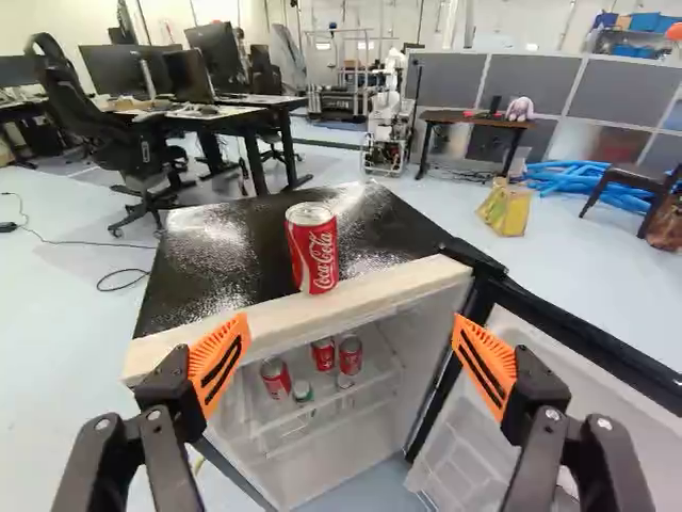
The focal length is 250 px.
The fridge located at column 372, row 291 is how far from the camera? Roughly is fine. The depth is 33 cm.
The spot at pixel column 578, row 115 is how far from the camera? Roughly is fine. The depth is 259 cm.
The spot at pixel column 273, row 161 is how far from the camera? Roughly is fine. The depth is 334 cm.
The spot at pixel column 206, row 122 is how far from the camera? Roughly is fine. The depth is 141 cm.
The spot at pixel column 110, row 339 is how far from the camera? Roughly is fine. The depth is 117 cm.
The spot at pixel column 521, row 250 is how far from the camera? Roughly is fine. The depth is 184 cm.
